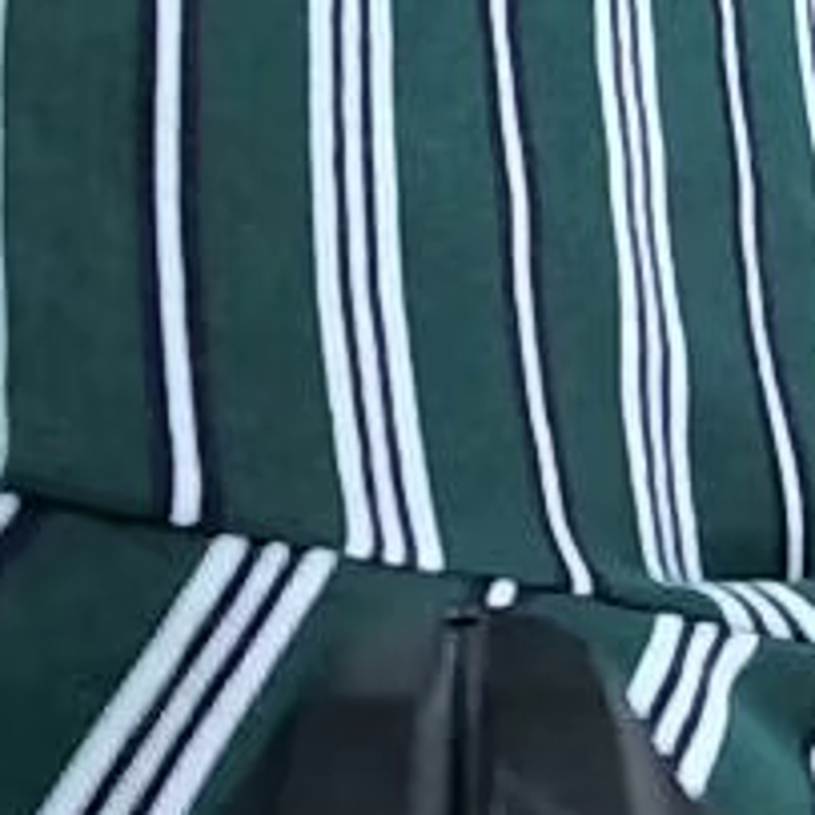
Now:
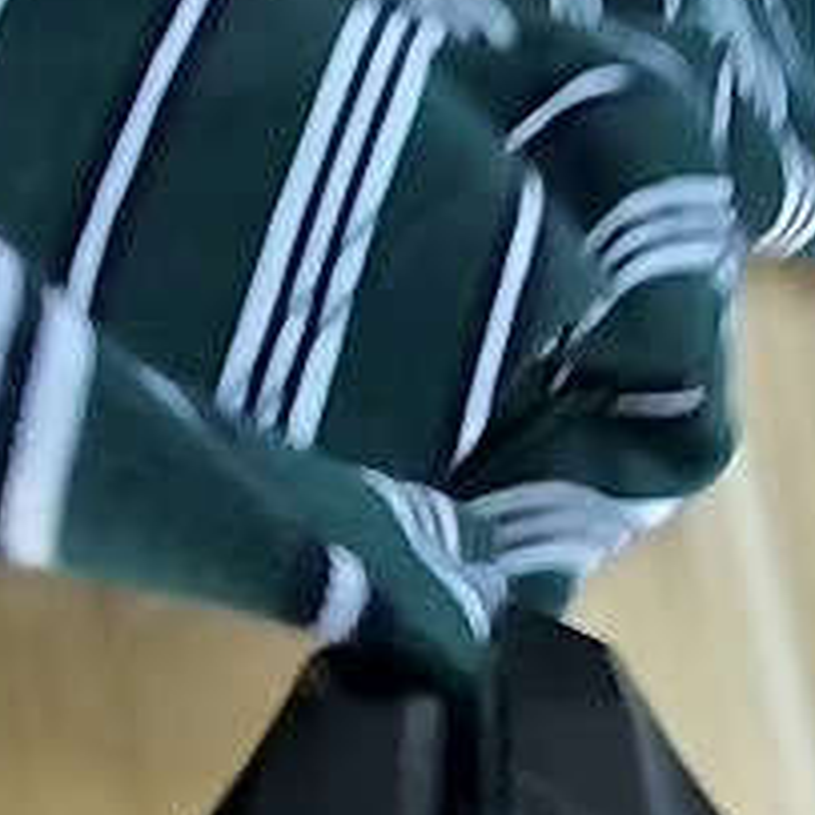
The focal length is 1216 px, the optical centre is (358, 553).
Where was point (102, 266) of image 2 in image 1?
out of view
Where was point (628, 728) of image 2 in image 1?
on the gripper
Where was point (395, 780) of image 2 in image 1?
on the gripper
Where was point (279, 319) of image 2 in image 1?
out of view
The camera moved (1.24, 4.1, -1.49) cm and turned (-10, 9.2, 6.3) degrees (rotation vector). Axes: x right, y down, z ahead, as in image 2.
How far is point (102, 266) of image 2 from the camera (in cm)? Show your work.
In image 1: out of view, so can't triangulate
Depth by eye ≈ 11.6 cm
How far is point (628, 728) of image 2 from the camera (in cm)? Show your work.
In image 1: it moves with the camera, so can't triangulate
Depth by eye ≈ 7.5 cm
